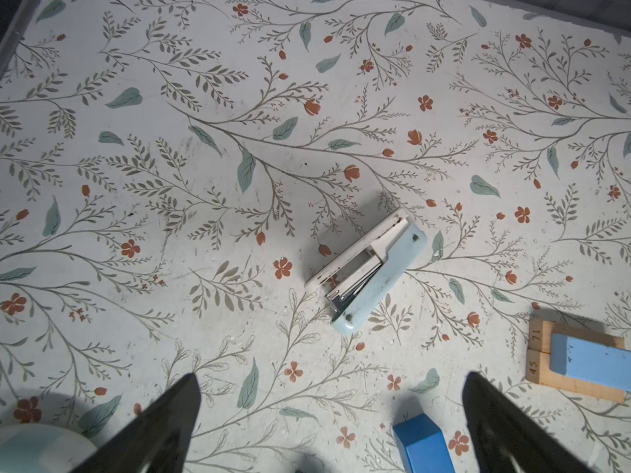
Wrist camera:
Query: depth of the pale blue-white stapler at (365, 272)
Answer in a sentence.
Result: The pale blue-white stapler at (365, 272) has a depth from the camera of 208 millimetres.
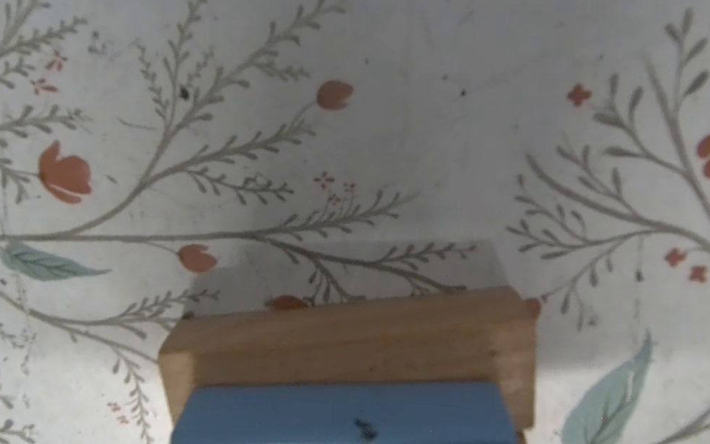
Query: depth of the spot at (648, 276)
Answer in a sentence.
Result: The spot at (648, 276) has a depth from the camera of 106 millimetres.
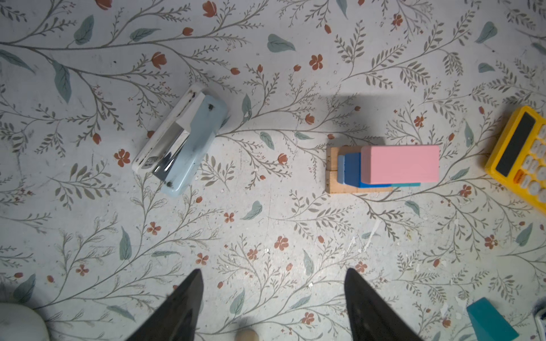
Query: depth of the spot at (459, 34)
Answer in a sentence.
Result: The spot at (459, 34) has a depth from the camera of 232 millimetres.
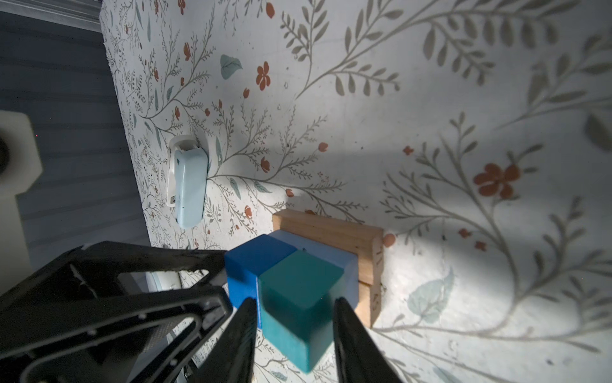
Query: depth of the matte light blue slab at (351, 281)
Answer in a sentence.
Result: The matte light blue slab at (351, 281) has a depth from the camera of 108 millimetres.
